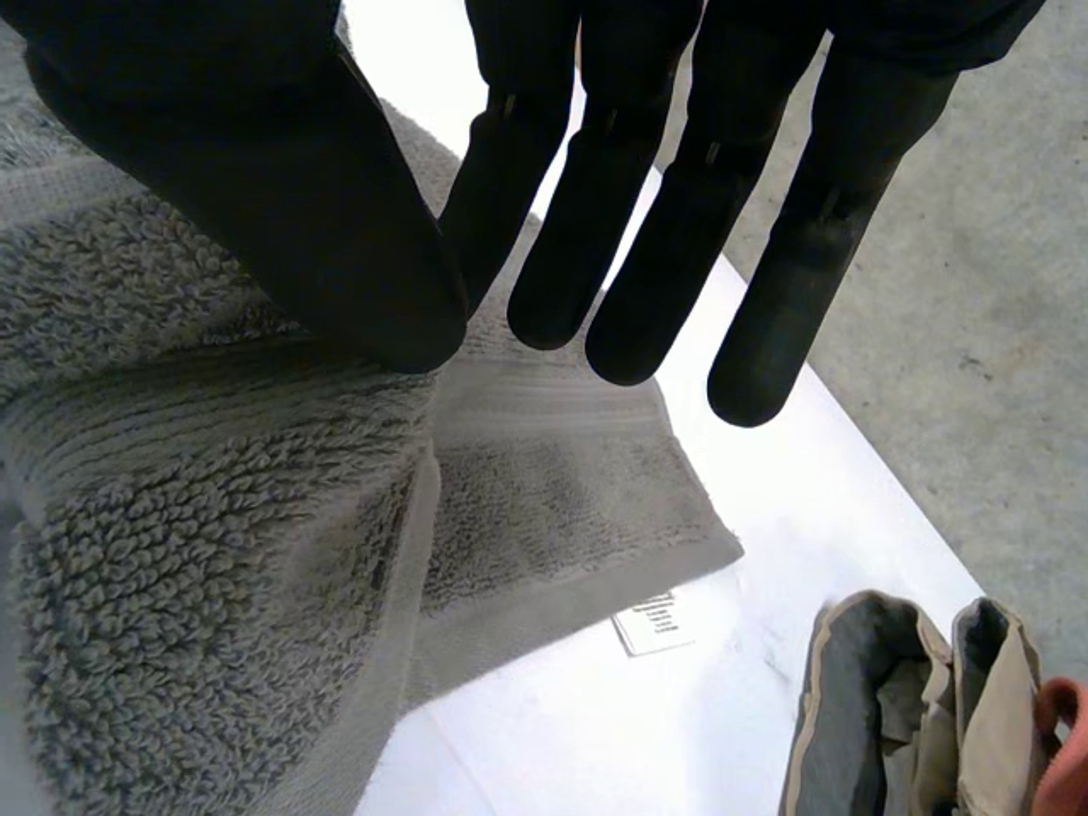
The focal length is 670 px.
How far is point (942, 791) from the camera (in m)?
0.251
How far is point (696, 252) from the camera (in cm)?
13.0
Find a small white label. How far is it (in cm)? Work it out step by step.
Pixel: (651, 628)
Edges: (644, 602), (661, 650)
Size in pixels = √((661 − 644)² + (650 − 602)²) = 51 px
Physical size ≈ 1.8 cm
Depth = focal length × physical size / size in pixels = 670 × 1.8 / 51 = 23.6 cm
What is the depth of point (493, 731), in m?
0.184
